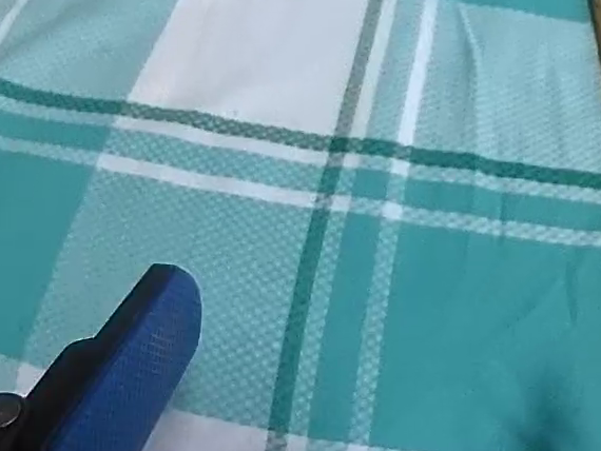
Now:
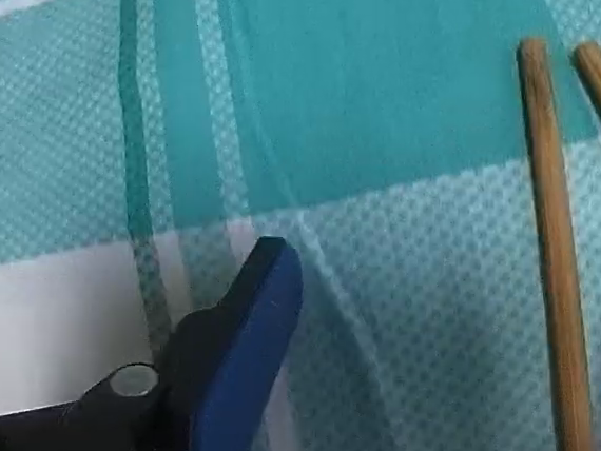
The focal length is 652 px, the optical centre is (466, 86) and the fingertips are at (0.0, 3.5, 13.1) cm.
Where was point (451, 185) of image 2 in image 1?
[536, 18]
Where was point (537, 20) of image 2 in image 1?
out of view
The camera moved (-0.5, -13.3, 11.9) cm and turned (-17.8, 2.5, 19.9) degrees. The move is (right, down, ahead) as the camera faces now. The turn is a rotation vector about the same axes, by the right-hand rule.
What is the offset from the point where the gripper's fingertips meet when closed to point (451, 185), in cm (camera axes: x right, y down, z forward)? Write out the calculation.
Same point in image 1: (536, 18)
Lens distortion: small
With the camera's turn undone = (536, 18) rotated by (17.8, -2.5, -19.9) degrees = (446, -213)
Disparity in y = -213 - 185 = -398 px
Pixels from centre = -213 - 86 = -299 px
Depth = (focal length × move down - pixels from centre × move ahead) / disparity = (652 × (-13.3) - (-299) × 11.9) / (-398) = (-8671.6 - (-3558.1)) / (-398) = -5113.5 / (-398) = 12.8 cm
Right of the camera = (x - centre x) × depth / focal length = (451 - 466) × 12.8 / 652 = -0.3 cm
Down from the camera = (y - centre y) × depth / focal length = (185 - 86) × 12.8 / 652 = 1.9 cm
From the fingertips = (right, down, depth) - fingertips = (-0.3, 1.9, 12.8) - (0.0, 3.5, 13.1) = (-0.3, -1.6, -0.3) cm
Between the fingers? maybe
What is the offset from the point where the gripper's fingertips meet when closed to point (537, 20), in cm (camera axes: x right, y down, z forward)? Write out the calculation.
Same point in image 1: out of view, so can't triangulate
Depth by eye ≈ 14.1 cm
Right of the camera = (x - centre x) × depth / focal length = (537 - 466) × 14.1 / 652 = 1.5 cm
Down from the camera = (y - centre y) × depth / focal length = (20 - 86) × 14.1 / 652 = -1.4 cm
From the fingertips = (right, down, depth) - fingertips = (1.5, -1.4, 14.1) - (0.0, 3.5, 13.1) = (1.5, -4.9, 1.0) cm
Between the fingers? no
